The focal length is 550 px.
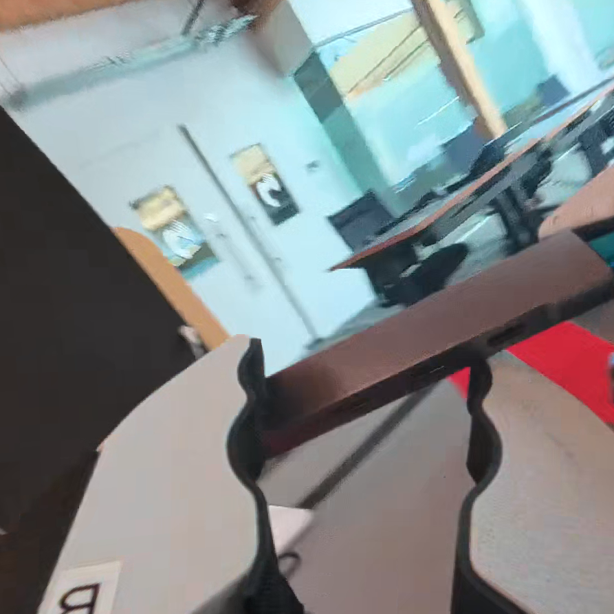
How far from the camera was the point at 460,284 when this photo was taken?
0.123m

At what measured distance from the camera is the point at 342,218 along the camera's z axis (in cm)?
347.3

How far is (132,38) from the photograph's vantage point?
5.318 metres

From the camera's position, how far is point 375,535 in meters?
0.467

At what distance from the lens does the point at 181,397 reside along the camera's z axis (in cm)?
11.3

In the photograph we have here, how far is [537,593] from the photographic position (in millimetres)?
64

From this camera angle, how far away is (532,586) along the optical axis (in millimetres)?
65

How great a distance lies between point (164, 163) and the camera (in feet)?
17.631
